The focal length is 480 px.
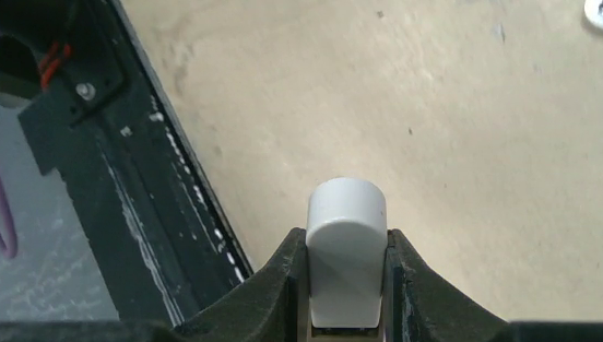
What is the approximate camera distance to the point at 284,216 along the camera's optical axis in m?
0.345

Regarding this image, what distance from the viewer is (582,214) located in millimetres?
264

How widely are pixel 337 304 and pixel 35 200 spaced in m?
0.381

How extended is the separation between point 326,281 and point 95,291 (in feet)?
1.060

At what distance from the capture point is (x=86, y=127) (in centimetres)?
41.9

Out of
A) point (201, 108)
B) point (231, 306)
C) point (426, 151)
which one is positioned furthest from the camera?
point (201, 108)

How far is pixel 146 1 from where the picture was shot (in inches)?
16.39

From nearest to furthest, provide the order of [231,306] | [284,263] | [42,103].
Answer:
[231,306] < [284,263] < [42,103]

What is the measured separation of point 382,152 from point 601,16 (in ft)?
0.505

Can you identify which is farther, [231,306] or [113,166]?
[113,166]

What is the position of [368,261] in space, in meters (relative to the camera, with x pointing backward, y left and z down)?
(-0.127, -0.018, 0.025)

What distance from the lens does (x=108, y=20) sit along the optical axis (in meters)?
0.423

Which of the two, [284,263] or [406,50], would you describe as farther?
[406,50]

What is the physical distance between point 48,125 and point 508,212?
0.386 metres

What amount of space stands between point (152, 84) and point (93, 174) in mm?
89

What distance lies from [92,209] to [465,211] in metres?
0.298

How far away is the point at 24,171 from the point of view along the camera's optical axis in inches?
17.50

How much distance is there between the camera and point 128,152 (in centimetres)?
40.3

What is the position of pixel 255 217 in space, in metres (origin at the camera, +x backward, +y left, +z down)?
(-0.354, 0.033, 0.035)

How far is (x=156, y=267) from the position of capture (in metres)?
0.378

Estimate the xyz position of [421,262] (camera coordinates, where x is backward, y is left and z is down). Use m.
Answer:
(-0.110, -0.029, 0.022)

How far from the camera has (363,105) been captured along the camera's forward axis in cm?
32.8

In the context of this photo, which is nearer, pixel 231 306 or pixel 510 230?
pixel 231 306
